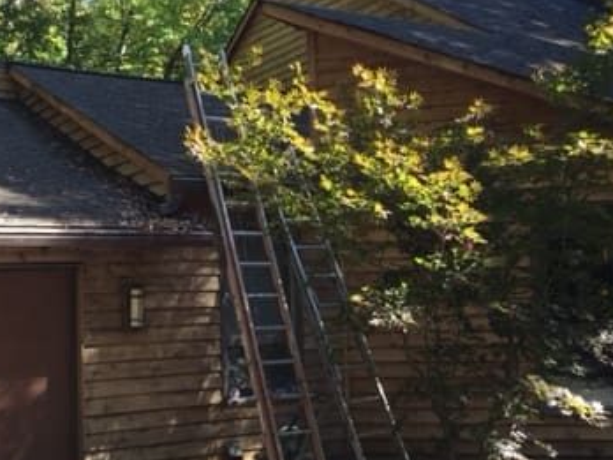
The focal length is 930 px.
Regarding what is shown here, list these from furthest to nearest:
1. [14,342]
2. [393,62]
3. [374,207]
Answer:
[393,62] → [14,342] → [374,207]

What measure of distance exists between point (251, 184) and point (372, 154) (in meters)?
1.04

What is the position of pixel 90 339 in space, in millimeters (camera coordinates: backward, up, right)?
(-7596, -896, -1772)

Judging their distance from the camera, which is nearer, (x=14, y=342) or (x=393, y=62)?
(x=14, y=342)

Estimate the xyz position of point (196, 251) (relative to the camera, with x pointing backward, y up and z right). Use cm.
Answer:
(-838, -19, -100)

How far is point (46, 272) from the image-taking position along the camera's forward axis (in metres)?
7.58

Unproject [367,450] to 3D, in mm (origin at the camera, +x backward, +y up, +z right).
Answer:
(-8568, -2026, 558)

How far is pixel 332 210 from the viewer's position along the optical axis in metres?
6.30

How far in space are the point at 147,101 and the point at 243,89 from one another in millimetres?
3961

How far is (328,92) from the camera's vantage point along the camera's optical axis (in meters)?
8.90

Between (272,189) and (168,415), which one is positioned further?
(168,415)

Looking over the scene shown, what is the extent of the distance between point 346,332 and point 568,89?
300 centimetres

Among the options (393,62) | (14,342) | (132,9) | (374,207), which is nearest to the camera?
(374,207)

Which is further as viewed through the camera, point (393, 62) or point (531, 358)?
point (393, 62)

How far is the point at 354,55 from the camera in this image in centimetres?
886

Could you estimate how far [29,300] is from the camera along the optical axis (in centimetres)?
748

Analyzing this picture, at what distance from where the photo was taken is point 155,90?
11.2 metres

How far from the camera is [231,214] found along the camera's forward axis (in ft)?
28.0

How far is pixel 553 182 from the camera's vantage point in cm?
630

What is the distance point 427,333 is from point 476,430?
0.76 metres

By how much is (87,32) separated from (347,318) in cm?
1751

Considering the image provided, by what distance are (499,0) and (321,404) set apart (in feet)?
22.5

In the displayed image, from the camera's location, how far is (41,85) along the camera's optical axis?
32.5 feet
